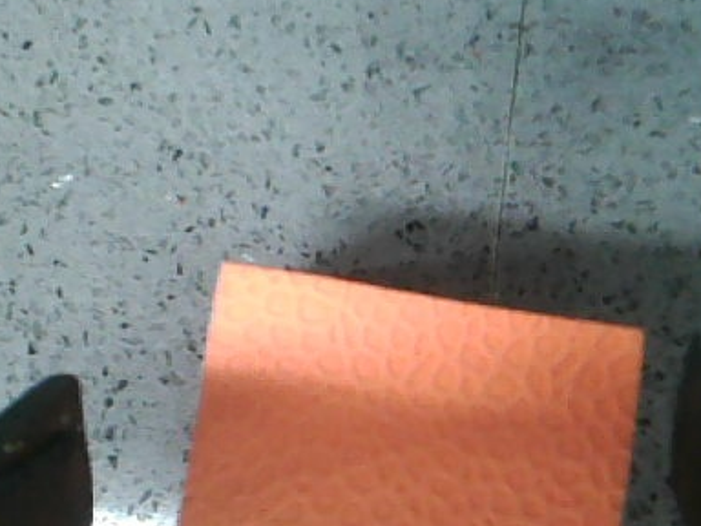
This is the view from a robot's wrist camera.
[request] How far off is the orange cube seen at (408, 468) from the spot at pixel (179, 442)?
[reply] 7.8 cm
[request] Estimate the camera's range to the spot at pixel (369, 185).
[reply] 19.1 cm
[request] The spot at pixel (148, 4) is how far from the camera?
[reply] 19.8 cm
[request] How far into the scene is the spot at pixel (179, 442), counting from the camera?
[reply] 18.9 cm
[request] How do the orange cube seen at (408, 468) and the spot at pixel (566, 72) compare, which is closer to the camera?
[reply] the orange cube seen at (408, 468)
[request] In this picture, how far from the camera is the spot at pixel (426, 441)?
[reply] 12.5 cm
